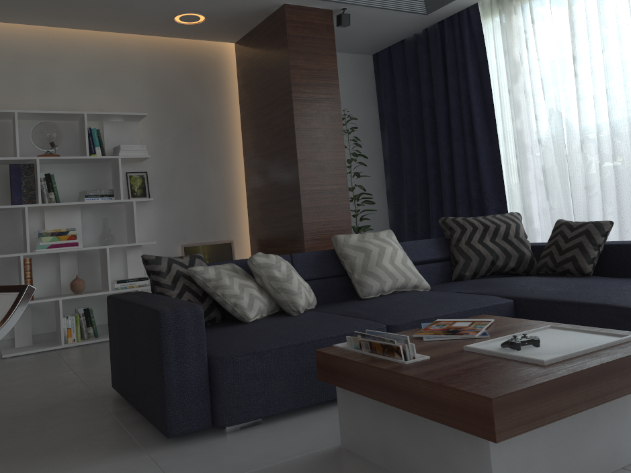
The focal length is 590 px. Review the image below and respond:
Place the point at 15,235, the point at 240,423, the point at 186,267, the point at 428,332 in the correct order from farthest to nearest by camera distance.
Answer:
the point at 15,235 > the point at 186,267 > the point at 240,423 > the point at 428,332

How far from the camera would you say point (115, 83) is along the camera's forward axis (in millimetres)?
5081

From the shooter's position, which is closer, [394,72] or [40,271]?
[40,271]

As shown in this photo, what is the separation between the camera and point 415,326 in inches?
109

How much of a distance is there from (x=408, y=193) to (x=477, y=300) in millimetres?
2994

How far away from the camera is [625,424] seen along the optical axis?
1765mm

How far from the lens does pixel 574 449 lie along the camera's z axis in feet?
5.41

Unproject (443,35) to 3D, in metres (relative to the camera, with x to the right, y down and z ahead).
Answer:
(1.20, -1.88, 5.44)

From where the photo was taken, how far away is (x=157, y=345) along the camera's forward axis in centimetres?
228

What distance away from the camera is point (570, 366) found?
1573 mm

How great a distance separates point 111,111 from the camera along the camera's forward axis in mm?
5060

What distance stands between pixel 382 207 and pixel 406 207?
356 millimetres

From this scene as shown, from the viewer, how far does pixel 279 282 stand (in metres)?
3.05

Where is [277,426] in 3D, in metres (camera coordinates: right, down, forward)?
(-0.15, 0.73, 2.38)

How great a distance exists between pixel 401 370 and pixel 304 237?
300cm

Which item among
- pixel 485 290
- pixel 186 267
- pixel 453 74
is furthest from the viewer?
pixel 453 74

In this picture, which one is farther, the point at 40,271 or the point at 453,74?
the point at 453,74

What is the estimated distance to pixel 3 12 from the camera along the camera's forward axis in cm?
434

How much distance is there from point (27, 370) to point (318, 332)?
2313 mm

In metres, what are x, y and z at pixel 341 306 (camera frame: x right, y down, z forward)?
(0.14, 0.38, 3.29)

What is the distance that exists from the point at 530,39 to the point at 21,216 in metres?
4.28

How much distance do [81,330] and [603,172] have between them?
161 inches

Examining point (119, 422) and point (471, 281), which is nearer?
point (119, 422)
